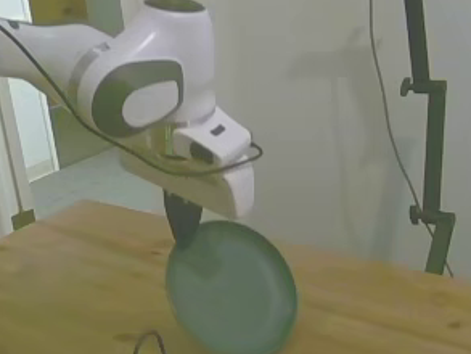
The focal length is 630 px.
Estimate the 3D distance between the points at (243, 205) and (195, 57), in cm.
18.8
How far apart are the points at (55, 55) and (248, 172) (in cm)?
25.8
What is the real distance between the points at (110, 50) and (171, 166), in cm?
19.7
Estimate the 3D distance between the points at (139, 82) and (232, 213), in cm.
21.2
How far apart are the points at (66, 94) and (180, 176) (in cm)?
19.2
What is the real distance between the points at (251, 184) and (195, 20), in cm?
20.9
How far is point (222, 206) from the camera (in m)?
0.76
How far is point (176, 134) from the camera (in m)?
0.72
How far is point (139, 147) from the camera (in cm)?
81.9
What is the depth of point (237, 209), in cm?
74.1
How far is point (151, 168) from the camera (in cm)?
81.6
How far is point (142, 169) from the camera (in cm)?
83.1
